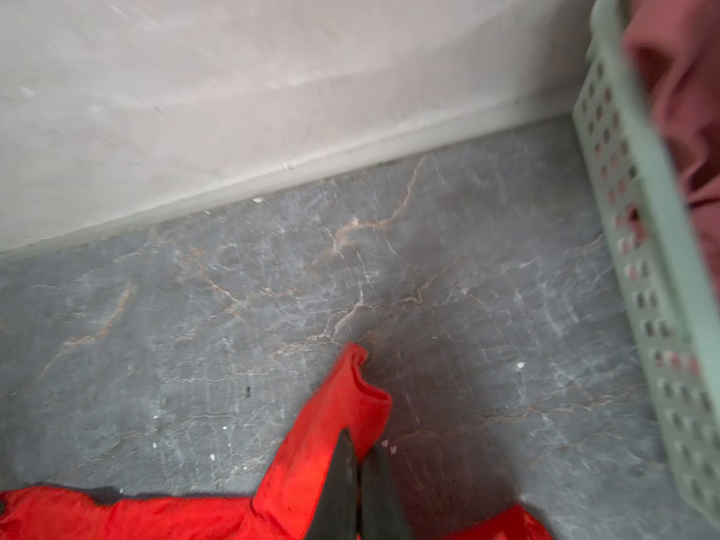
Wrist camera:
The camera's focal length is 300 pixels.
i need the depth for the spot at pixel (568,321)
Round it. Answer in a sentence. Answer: Along the camera's viewing axis, the spot at pixel (568,321) is 8 in out.
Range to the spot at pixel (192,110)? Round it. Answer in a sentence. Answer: The spot at pixel (192,110) appears at a camera distance of 9 in.
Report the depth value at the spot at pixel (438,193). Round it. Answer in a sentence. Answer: Looking through the camera, the spot at pixel (438,193) is about 10 in away.
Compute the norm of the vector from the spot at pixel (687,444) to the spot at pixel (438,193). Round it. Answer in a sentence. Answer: The spot at pixel (687,444) and the spot at pixel (438,193) sit about 8 in from each other.
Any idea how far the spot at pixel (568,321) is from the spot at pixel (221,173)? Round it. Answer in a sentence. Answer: Going straight from the spot at pixel (568,321) to the spot at pixel (221,173) covers 13 in.
